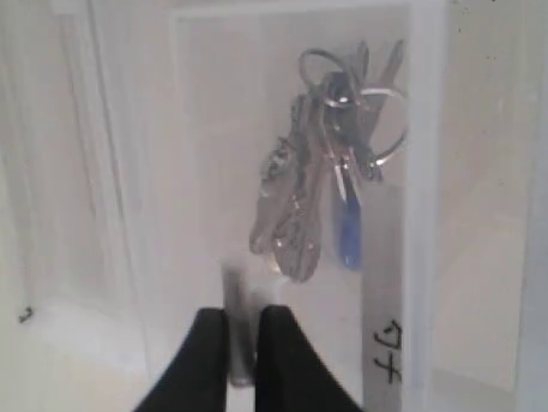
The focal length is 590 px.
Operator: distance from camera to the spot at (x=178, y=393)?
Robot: 8.4 cm
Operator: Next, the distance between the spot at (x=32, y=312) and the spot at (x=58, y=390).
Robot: 4.7 cm
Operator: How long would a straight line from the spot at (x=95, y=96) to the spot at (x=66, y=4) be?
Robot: 4.2 cm
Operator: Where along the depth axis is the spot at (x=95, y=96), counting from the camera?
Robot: 27.0 cm
